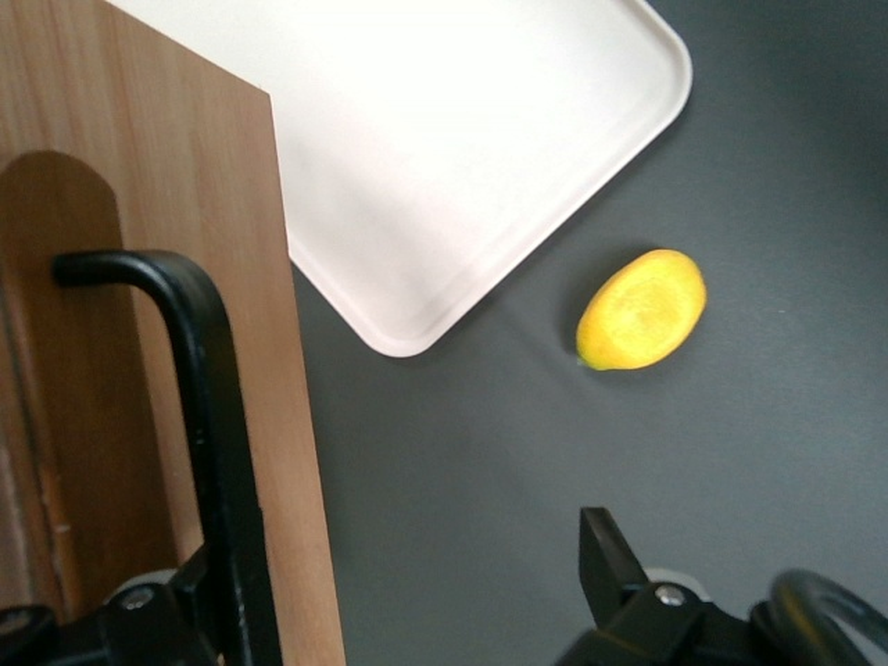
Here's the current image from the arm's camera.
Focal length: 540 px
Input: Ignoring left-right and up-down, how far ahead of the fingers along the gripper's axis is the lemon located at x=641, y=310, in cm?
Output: 16.6 centimeters forward.
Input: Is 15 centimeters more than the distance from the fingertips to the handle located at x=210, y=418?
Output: Yes.
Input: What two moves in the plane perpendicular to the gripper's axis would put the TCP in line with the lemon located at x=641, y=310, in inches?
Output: Move 4.8 inches to the right and 1.8 inches up.
